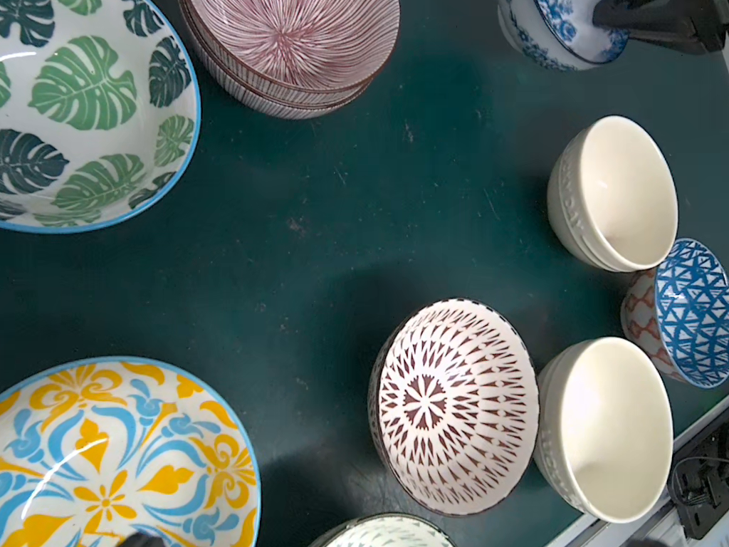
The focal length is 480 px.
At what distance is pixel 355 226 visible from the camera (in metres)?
0.319

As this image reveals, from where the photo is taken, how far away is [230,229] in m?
0.285

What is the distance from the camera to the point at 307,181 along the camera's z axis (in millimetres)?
311

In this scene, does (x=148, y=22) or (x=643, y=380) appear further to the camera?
(x=643, y=380)

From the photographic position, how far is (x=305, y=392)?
11.21 inches

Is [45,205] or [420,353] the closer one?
[45,205]

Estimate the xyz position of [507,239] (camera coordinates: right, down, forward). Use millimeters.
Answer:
(115, -25, 374)

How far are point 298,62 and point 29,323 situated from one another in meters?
0.191

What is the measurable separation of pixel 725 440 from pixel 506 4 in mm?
416

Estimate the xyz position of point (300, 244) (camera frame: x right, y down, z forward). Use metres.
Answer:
(-0.038, -0.016, 0.301)

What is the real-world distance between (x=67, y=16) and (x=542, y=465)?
0.348 meters

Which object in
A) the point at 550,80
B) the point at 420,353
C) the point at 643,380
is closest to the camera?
the point at 420,353

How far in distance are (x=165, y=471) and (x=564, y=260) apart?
328 millimetres

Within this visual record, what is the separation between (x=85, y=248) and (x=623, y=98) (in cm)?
48.3

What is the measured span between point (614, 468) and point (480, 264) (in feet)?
0.562

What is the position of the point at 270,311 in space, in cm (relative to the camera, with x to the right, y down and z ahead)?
(-5.5, 2.1, 28.5)

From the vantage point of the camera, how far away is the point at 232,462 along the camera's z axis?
218mm

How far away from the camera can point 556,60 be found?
33.3cm

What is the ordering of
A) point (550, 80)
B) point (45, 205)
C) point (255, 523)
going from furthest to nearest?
point (550, 80) > point (45, 205) > point (255, 523)

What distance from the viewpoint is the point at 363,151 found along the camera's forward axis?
0.333 meters

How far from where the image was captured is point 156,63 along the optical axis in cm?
24.2

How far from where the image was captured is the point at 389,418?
0.285 metres

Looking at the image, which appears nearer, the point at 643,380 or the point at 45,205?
the point at 45,205
